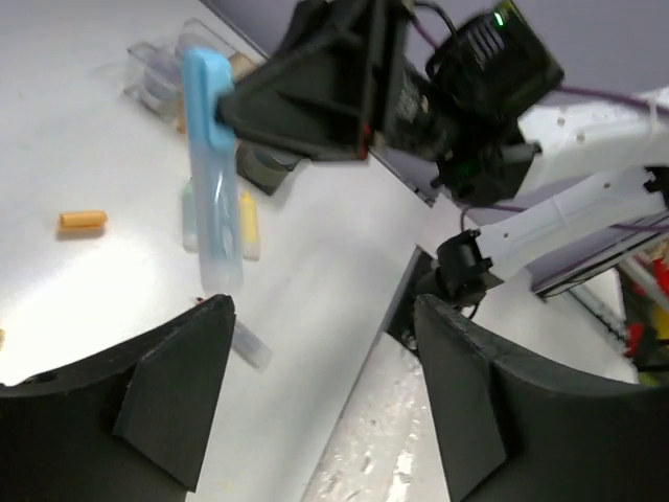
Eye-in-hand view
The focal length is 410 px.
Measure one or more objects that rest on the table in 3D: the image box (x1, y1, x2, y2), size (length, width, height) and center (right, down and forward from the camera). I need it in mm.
1. orange cylinder: [60, 210, 108, 229]; [39, 15, 20]; [-254, -28, 412] mm

